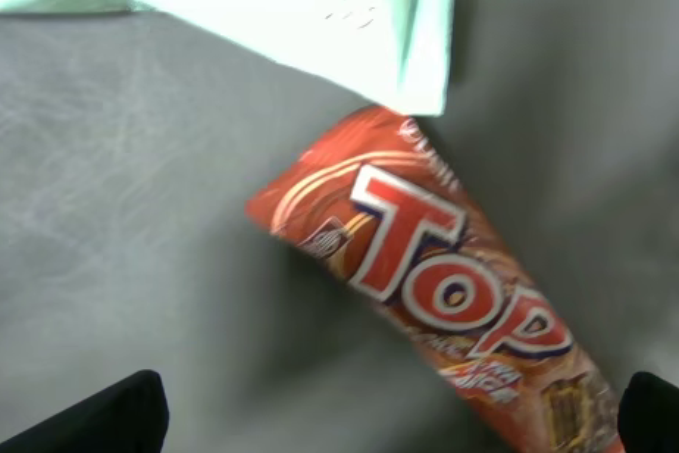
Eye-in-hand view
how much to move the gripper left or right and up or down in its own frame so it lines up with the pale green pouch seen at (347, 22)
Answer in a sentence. In the tool frame, pointing the fingers straight at the pale green pouch seen at (347, 22) calls for a shift of 8 mm left and 67 mm up.
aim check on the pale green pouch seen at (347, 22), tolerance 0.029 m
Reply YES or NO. NO
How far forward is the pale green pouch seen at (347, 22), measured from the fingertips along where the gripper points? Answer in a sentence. The fingertips would come level with the pale green pouch seen at (347, 22) after a forward move of 44 mm.
